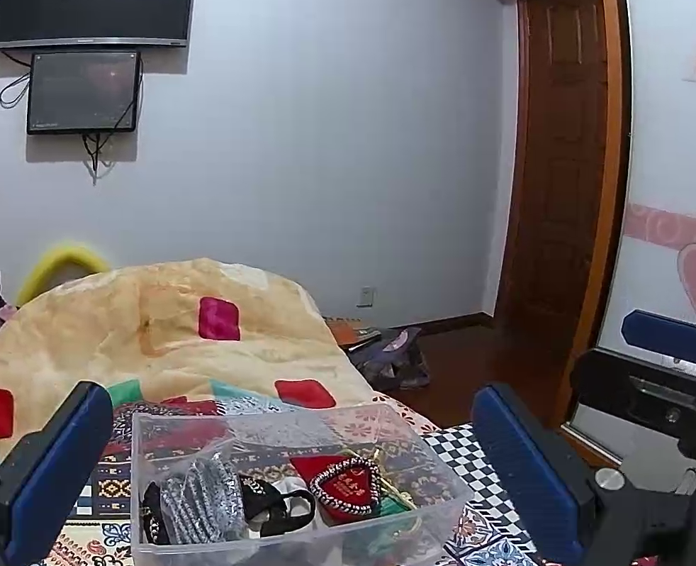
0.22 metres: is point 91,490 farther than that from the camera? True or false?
true
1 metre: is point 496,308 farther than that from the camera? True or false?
true
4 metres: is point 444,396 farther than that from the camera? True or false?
false
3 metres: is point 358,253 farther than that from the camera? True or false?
false
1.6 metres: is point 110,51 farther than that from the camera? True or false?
false
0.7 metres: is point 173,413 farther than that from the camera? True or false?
false
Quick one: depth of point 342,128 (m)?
1.74
